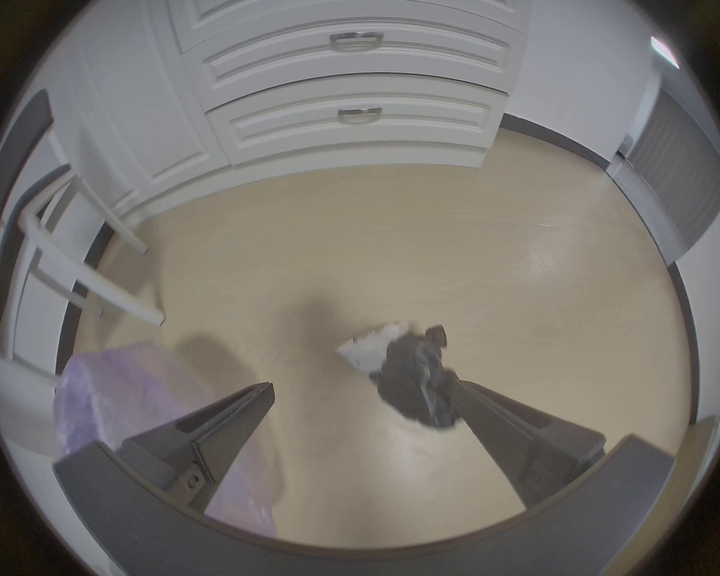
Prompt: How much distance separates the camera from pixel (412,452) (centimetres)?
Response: 23.0 cm

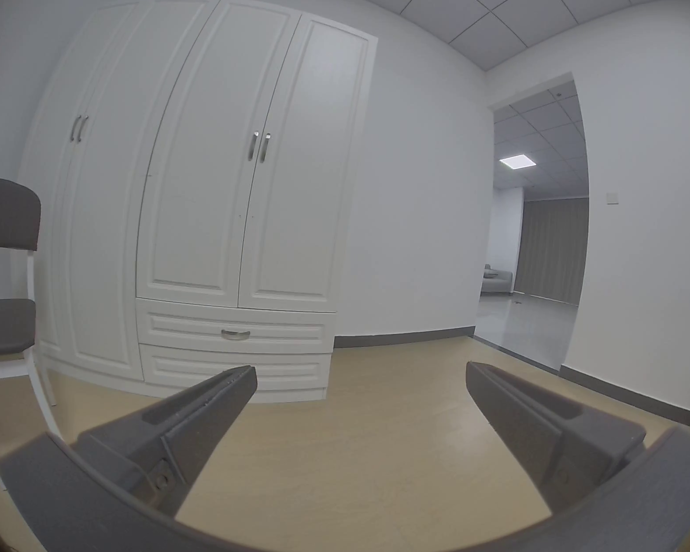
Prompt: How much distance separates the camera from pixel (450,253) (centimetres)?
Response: 182.9 cm

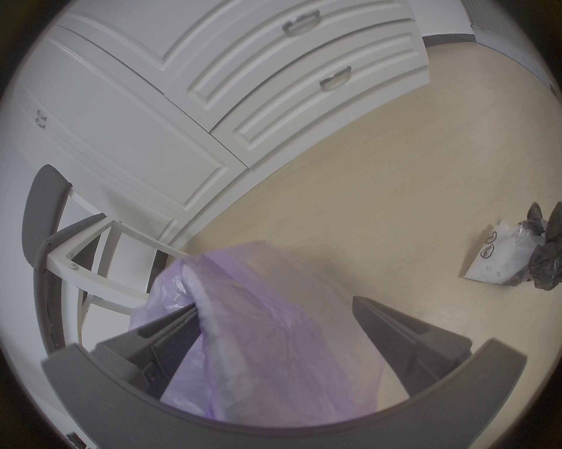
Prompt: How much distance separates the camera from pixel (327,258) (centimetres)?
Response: 29.1 cm

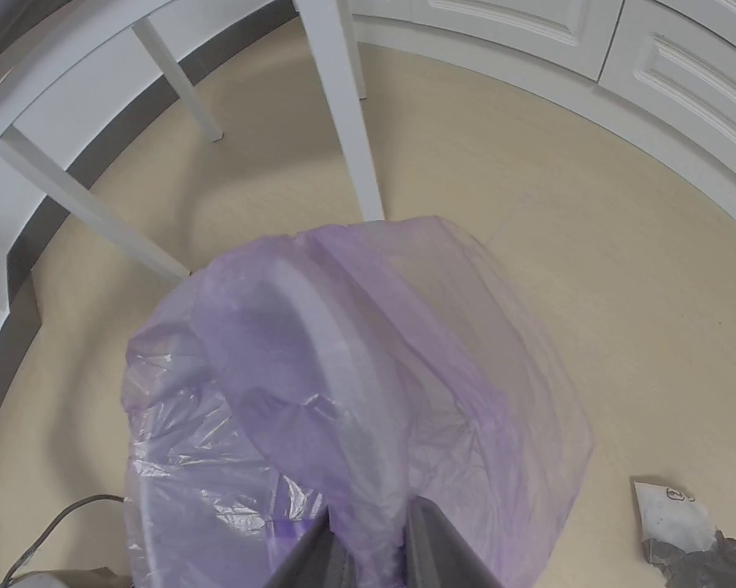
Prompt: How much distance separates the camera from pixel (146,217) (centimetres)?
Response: 59.7 cm

